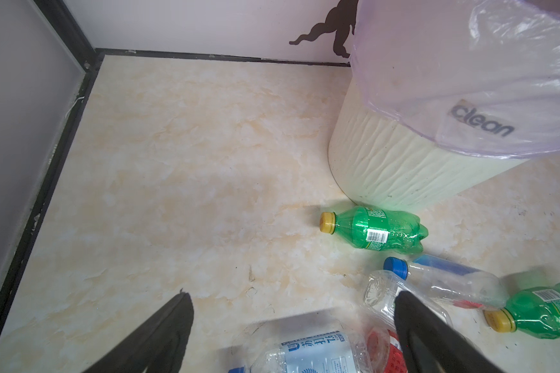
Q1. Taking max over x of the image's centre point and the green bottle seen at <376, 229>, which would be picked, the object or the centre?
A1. the object

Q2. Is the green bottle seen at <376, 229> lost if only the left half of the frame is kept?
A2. yes

